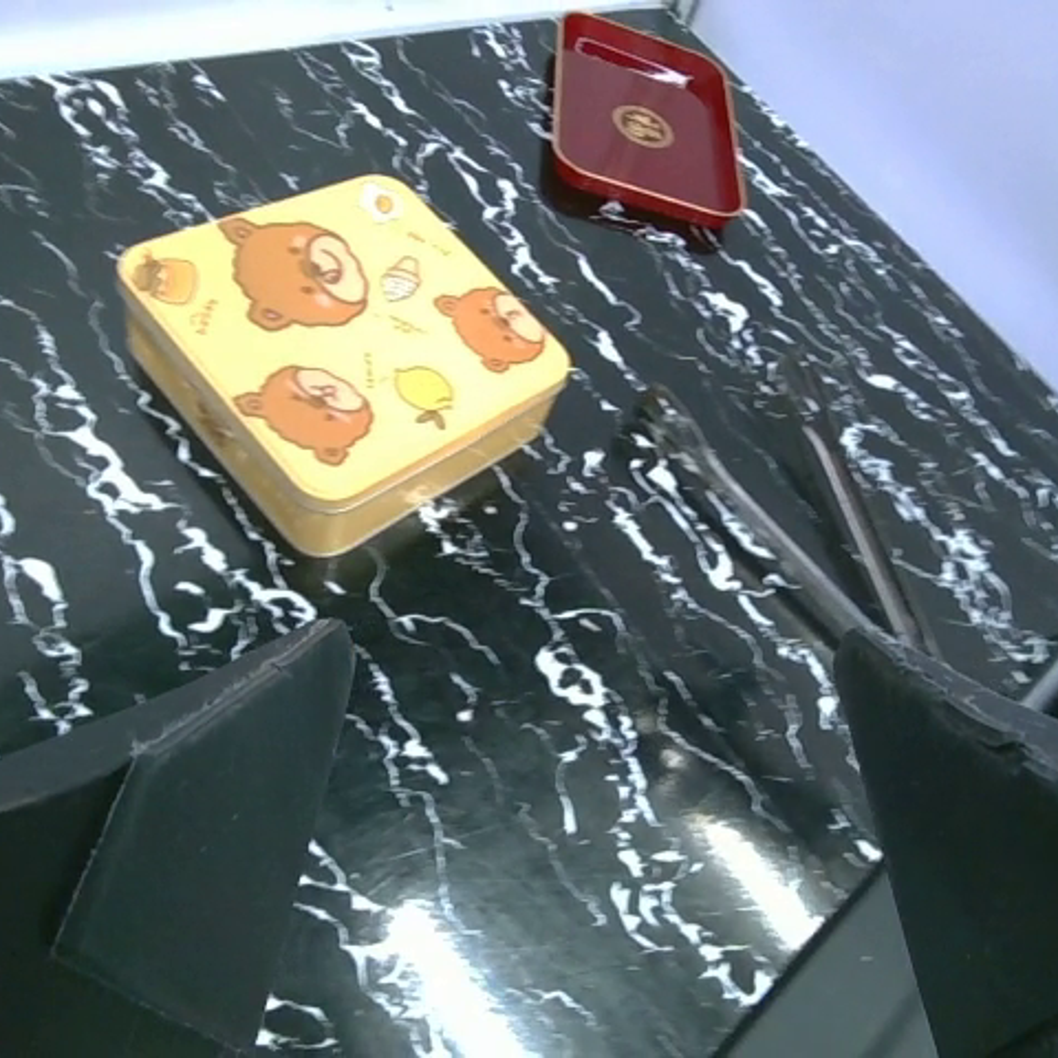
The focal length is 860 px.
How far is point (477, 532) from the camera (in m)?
0.493
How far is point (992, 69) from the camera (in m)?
0.738
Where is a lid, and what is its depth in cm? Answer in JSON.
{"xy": [364, 342], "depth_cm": 45.6}
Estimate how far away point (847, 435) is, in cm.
64.5
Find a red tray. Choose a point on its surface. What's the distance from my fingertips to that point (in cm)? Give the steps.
Where the fingertips would meet: at (593, 648), depth ≈ 14.9 cm
Red tray: at (642, 111), depth ≈ 76.9 cm
Forward = object depth − fingertip depth = 76.9 − 14.9 = 62.0 cm
Right of the fingertips ≈ 3.6 cm
Down from the fingertips ≈ -40.2 cm
Total distance = √(forward² + right² + down²) = √(62.0² + 3.6² + (-40.2)²) = 74.0 cm
